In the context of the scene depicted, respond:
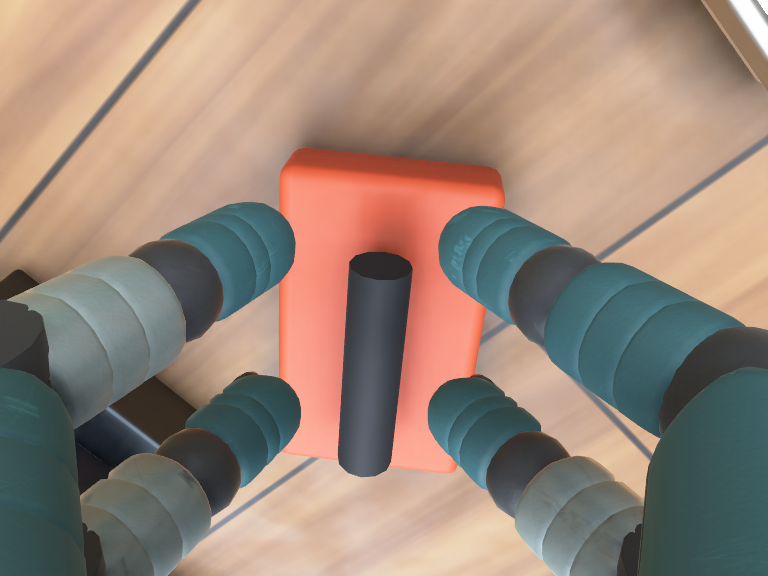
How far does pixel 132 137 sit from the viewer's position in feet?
0.64

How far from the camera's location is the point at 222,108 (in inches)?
7.40

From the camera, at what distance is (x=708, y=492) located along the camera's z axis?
0.187 feet

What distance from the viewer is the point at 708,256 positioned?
196 mm

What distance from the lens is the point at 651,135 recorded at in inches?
7.12

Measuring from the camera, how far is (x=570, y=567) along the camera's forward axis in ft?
0.34

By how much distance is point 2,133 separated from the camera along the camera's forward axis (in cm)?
19.8

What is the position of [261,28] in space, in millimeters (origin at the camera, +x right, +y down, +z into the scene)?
(-33, -69, 177)

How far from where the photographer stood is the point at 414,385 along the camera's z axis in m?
0.20

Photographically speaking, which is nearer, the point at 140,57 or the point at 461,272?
the point at 461,272

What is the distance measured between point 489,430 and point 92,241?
15.0cm

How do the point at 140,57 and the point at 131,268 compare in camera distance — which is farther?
the point at 140,57

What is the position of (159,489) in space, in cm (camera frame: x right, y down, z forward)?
(-3.5, 3.2, 10.5)

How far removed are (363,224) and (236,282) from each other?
3.10 inches

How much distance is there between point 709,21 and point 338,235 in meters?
0.11

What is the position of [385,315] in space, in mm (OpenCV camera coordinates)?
(0, 7, 165)

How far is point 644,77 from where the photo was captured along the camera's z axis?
0.17 metres

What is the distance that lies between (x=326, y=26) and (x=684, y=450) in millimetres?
146

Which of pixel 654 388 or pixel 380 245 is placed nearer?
pixel 654 388

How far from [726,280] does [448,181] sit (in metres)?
0.09

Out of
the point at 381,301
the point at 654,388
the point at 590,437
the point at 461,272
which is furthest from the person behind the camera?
the point at 590,437

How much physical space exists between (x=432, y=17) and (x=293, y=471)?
16.7 cm

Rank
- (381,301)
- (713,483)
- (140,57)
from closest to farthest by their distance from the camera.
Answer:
1. (713,483)
2. (381,301)
3. (140,57)
